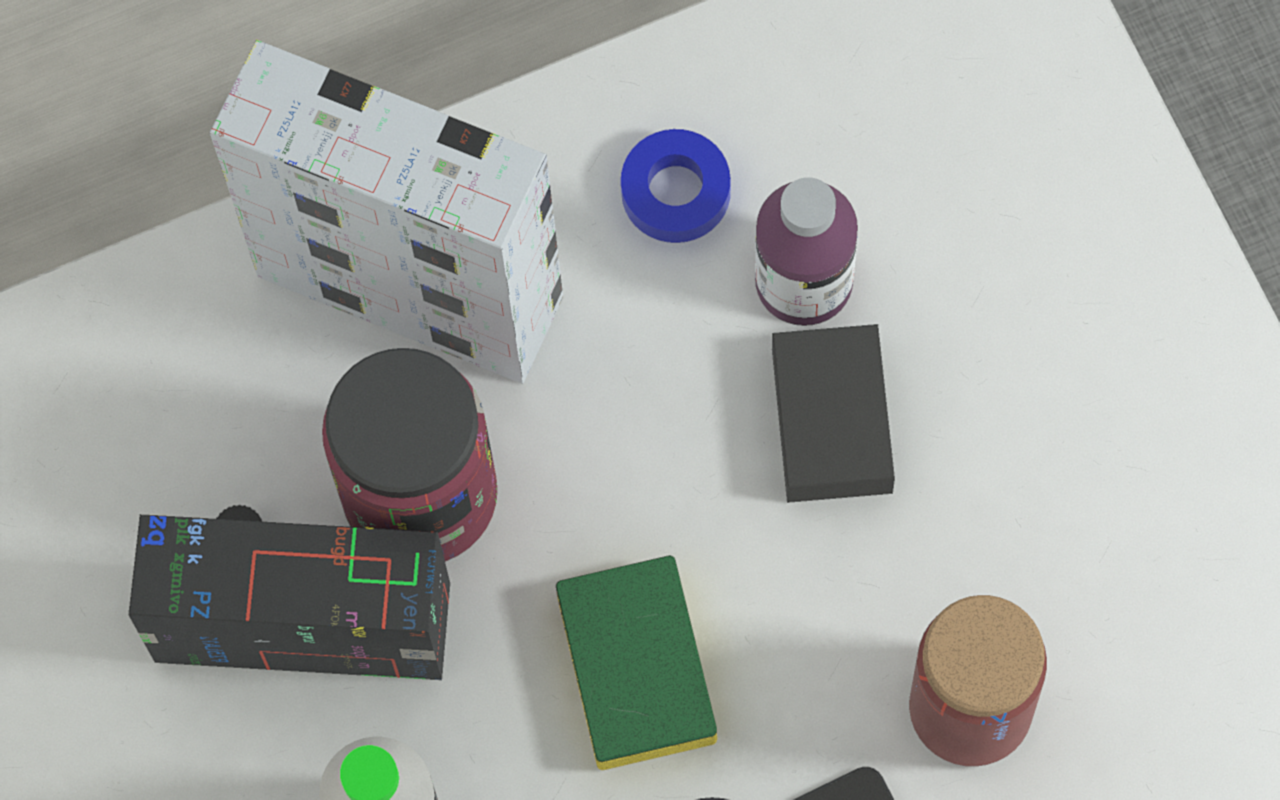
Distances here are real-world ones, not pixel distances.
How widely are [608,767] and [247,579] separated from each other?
230mm

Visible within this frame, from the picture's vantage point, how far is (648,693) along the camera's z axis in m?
2.161

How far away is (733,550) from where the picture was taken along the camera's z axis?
2.214 m

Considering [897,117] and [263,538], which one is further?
[897,117]

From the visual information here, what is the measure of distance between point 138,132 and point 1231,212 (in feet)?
3.757

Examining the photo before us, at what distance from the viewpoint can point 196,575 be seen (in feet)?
6.916

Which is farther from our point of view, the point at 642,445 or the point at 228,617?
the point at 642,445

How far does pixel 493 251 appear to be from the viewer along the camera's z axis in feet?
6.716

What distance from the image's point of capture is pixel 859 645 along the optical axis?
7.202ft

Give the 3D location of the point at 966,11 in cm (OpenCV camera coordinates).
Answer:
(19.3, -23.0, 231.6)

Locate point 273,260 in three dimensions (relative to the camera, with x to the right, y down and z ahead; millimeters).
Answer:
(-209, -79, 2228)

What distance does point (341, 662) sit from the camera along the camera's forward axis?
2170 mm

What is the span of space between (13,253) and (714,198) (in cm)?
54.5

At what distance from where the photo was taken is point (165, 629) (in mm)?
2127

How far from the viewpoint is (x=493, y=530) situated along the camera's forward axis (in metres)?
2.221

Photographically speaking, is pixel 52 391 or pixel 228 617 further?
pixel 52 391

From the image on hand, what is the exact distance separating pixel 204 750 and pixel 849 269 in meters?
0.451
